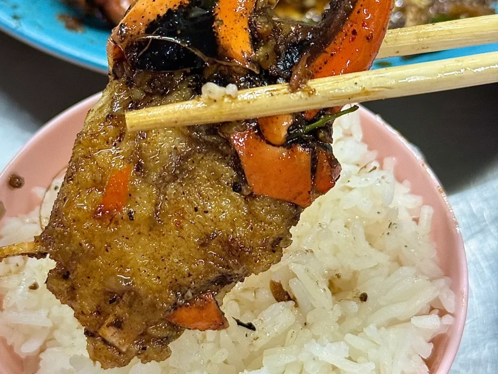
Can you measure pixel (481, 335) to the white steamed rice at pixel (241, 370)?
95 mm
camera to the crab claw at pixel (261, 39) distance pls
159 mm
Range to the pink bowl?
199 mm
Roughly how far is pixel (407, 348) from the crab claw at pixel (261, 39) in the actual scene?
82 mm
